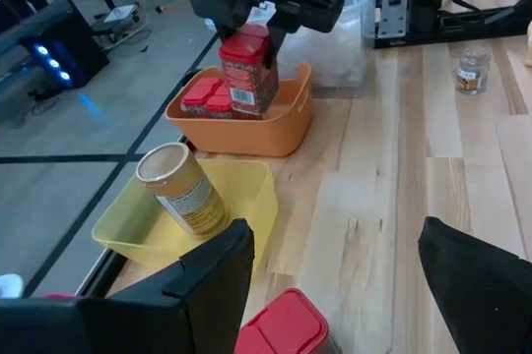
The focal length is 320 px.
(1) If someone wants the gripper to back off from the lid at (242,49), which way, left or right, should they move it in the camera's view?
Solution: Right
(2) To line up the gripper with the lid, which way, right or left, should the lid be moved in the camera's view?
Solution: Right
